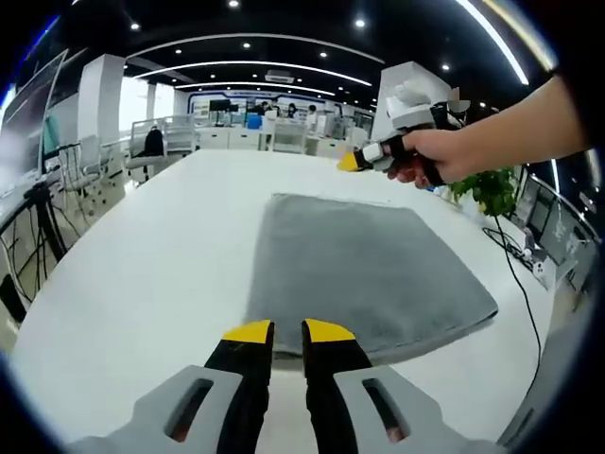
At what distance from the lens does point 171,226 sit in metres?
0.275

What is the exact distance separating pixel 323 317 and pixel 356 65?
17.772ft

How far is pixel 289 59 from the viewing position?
3.640 metres

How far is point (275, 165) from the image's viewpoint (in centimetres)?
71.0

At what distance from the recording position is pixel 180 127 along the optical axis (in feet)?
6.782

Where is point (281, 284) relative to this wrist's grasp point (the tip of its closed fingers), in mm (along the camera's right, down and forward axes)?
(-13, 8, 87)

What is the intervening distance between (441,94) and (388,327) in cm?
416.7

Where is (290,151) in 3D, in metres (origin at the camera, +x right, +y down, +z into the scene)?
(-0.066, -1.046, 2.542)

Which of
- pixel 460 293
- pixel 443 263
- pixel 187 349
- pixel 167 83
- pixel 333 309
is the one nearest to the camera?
pixel 187 349

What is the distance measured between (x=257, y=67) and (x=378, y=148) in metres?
6.248

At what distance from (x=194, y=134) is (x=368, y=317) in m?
2.761

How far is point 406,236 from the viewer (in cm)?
35.0

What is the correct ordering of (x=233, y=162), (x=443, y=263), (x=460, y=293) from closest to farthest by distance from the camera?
(x=460, y=293), (x=443, y=263), (x=233, y=162)

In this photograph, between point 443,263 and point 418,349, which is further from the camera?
point 443,263

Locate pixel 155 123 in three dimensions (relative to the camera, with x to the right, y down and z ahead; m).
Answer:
(-1.840, -1.402, 1.876)

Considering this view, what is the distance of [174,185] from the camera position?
1.392 ft

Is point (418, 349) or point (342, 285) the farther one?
point (342, 285)

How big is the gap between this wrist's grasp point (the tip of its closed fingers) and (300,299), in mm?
74

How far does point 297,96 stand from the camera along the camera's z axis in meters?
5.144

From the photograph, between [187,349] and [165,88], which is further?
[165,88]

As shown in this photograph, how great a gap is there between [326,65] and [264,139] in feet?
11.316

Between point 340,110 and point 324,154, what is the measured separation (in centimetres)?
385.3

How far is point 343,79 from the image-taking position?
453.9 cm

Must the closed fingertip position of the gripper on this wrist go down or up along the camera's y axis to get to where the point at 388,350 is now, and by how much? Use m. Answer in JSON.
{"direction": "down", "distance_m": 0.061}

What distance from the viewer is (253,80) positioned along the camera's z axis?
4851mm

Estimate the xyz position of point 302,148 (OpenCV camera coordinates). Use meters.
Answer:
(0.099, -1.101, 2.537)

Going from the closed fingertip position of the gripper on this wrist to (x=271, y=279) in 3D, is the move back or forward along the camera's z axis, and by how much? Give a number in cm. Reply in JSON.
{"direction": "forward", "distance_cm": 9.2}
